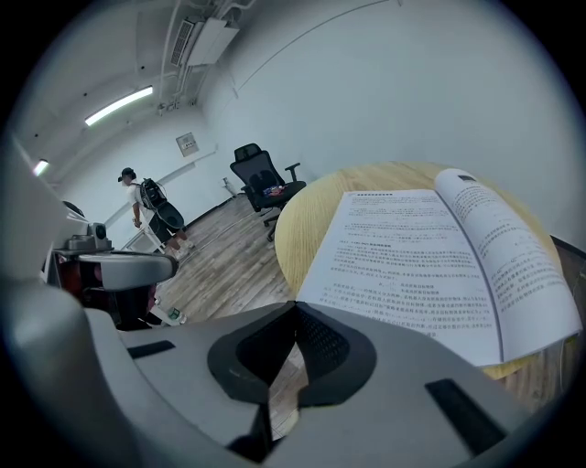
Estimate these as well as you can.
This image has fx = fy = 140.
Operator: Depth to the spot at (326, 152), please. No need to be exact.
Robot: 1.6 meters
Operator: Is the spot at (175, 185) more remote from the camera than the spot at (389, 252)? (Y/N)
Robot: Y
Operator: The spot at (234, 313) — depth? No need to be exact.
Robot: 1.0 meters
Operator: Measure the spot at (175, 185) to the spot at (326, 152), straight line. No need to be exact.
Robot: 3.7 meters
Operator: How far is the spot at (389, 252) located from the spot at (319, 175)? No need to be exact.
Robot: 2.0 meters
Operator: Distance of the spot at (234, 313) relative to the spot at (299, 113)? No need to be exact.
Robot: 2.3 meters
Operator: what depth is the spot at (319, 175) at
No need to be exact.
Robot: 1.9 meters
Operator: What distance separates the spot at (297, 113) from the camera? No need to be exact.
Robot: 1.4 meters
